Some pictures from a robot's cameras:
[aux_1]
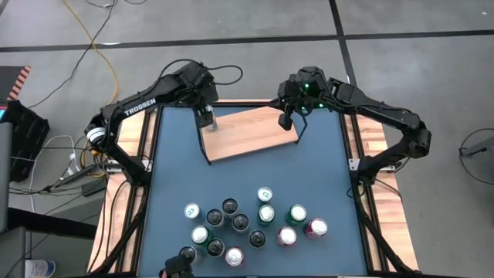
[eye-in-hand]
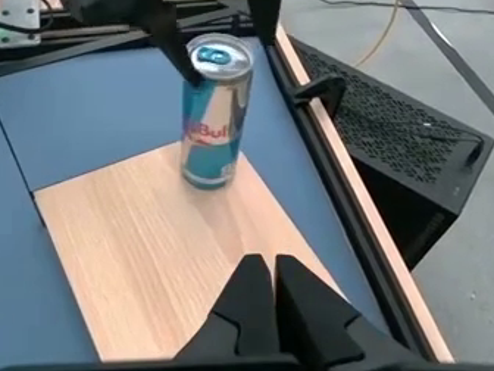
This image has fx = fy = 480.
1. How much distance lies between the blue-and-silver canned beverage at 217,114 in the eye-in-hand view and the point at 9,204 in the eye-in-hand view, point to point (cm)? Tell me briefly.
It comes to 24.7cm.
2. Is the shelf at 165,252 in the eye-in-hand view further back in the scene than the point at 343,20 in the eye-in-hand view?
Nope
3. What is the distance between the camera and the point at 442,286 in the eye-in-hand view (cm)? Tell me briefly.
I'd say 139.2cm.
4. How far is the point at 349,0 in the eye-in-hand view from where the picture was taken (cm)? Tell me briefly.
223.4cm from the camera.
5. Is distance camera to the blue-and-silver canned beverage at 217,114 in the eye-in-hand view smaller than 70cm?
Yep
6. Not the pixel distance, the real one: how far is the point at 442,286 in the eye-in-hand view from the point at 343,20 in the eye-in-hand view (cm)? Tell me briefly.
~125.6cm
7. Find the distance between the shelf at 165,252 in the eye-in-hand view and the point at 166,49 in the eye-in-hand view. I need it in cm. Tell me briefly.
About 17.4cm.
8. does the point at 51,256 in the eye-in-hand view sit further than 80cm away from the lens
Nope
